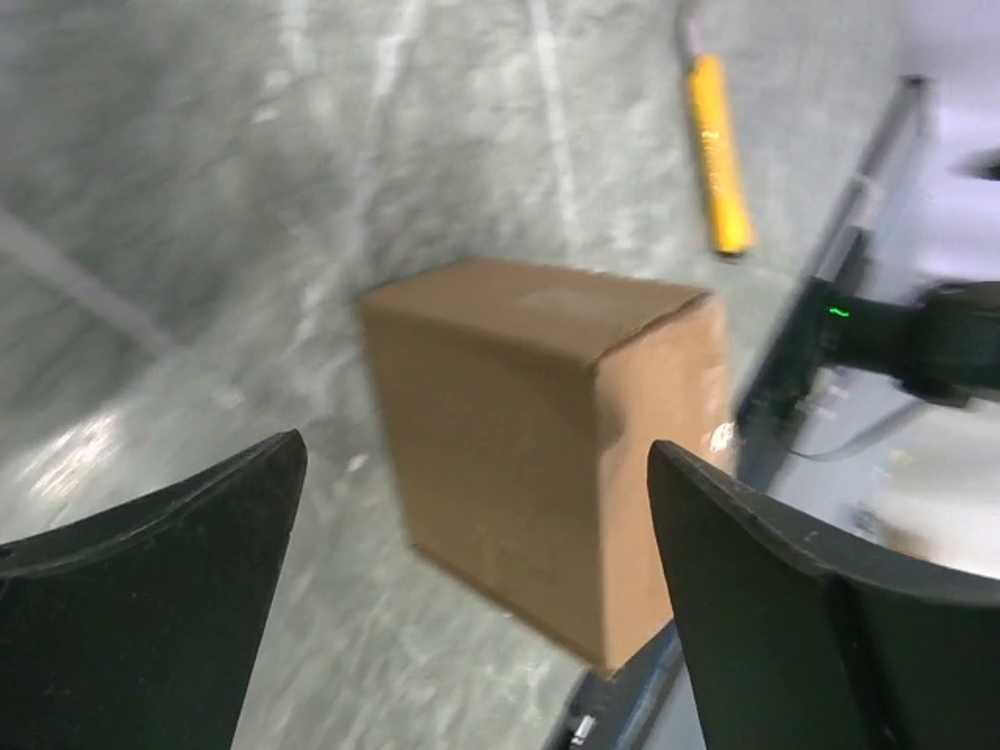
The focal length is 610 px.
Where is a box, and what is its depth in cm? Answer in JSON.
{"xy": [528, 382], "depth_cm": 16.0}
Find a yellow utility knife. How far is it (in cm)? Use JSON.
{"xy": [730, 222], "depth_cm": 36.2}
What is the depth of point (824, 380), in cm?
56.4
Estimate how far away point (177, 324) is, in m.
0.173
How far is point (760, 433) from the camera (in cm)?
51.1
